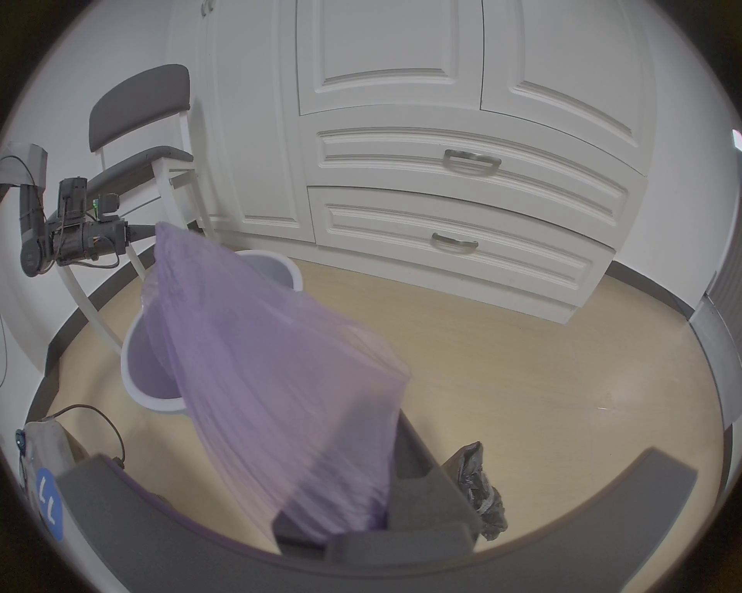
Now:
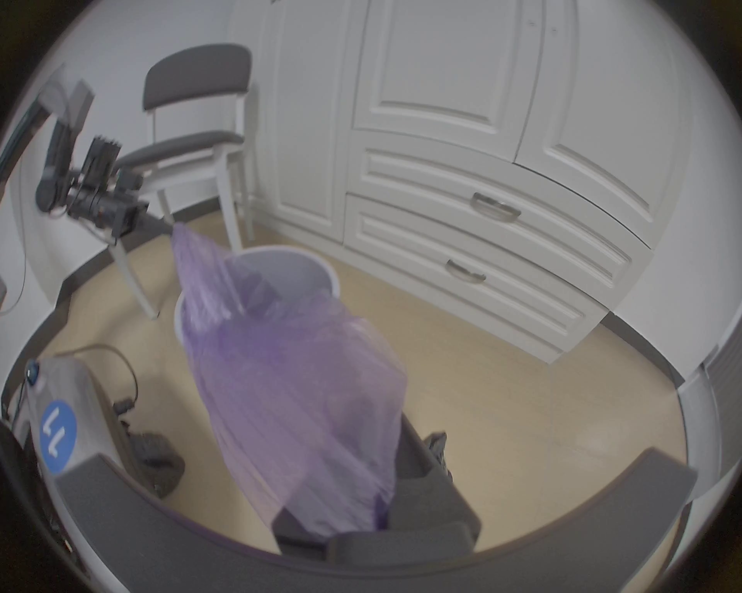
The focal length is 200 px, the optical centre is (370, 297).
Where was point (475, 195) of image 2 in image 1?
[447, 152]
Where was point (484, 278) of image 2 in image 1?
[475, 245]
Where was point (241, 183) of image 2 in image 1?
[199, 204]
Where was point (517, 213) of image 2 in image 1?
[497, 163]
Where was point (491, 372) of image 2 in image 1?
[507, 347]
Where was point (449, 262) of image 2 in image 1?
[434, 236]
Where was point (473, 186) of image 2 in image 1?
[442, 143]
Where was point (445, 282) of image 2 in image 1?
[435, 259]
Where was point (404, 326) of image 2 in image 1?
[400, 317]
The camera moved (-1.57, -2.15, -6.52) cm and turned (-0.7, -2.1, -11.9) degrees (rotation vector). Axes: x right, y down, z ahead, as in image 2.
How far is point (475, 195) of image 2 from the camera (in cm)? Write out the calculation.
Same point in image 1: (447, 152)
Lens distortion: too large to triangulate
Estimated depth ≈ 37.5 cm
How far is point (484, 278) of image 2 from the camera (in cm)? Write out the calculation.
Same point in image 1: (475, 245)
Lens distortion: too large to triangulate
Estimated depth ≈ 47.0 cm
